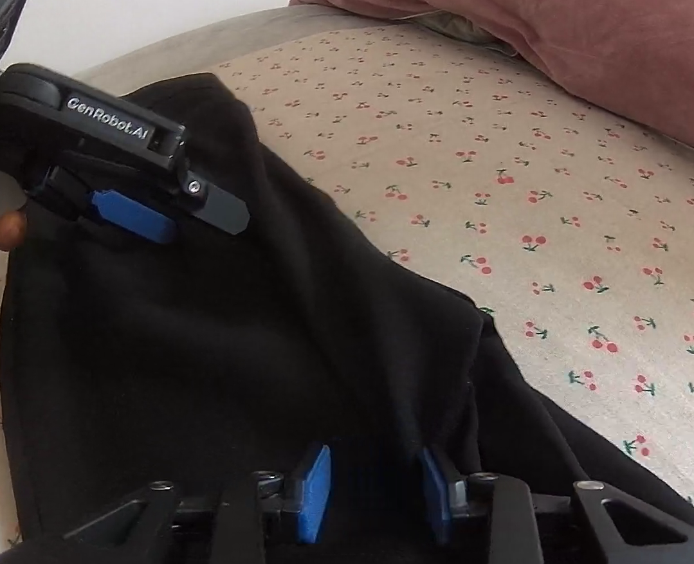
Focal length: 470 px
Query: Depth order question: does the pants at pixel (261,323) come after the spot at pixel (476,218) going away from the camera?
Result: no
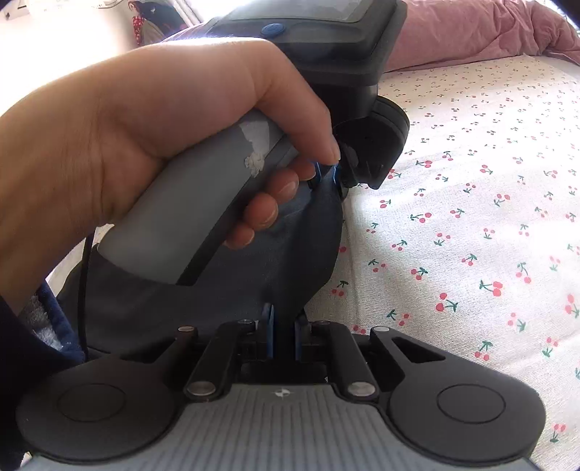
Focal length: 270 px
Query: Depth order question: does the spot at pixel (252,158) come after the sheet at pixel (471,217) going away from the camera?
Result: no
